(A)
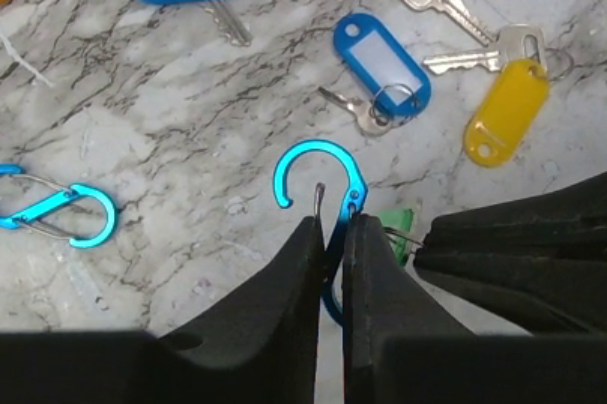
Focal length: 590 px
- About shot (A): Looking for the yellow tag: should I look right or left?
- Right.
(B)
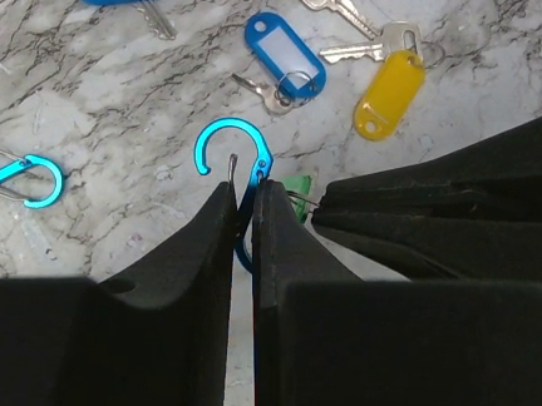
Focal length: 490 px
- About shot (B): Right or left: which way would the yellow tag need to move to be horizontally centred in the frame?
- Left.
